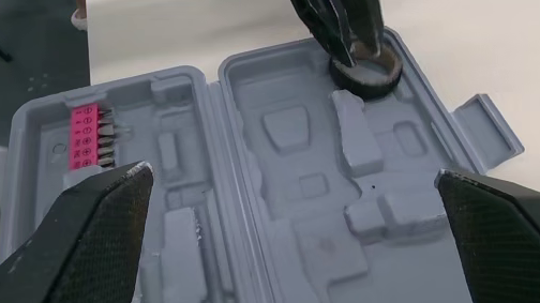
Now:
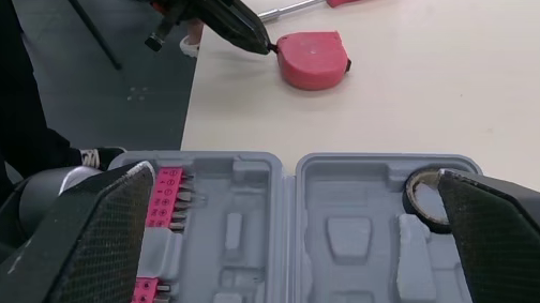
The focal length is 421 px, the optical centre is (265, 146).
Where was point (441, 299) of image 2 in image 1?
[388, 158]
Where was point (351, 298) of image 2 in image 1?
[304, 181]
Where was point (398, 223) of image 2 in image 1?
[331, 101]
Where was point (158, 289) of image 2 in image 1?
hidden
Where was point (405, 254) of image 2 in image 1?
[345, 127]
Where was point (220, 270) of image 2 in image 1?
[164, 193]
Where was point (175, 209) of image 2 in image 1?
[99, 145]
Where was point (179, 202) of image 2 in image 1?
[102, 138]
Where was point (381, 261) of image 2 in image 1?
[324, 141]
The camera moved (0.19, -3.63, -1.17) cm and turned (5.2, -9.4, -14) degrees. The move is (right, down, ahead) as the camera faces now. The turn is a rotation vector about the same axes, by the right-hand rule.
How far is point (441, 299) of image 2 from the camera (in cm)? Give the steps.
In image 1: (388, 158)
Lens distortion: small
Without the rotation = (388, 158) rotated by (-5.2, 9.4, 14) degrees = (456, 239)
Shift in y = 239 - 299 = -60 px
Pixels from centre = 239 - 146 = 93 px
Depth = (focal length * move down - pixels from centre * move ahead) / shift = (421 * (-3.63) - 93 * (-1.17)) / (-60) = (-1528.23 - (-108.81)) / (-60) = -1419.42 / (-60) = 23.7 cm
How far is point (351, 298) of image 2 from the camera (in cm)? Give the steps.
In image 1: (304, 181)
Lens distortion: small
Without the rotation = (304, 181) rotated by (-5.2, 9.4, 14) degrees = (361, 239)
Shift in y = 239 - 298 = -59 px
Pixels from centre = 239 - 146 = 93 px
Depth = (focal length * move down - pixels from centre * move ahead) / shift = (421 * (-3.63) - 93 * (-1.17)) / (-59) = (-1528.23 - (-108.81)) / (-59) = -1419.42 / (-59) = 24.1 cm
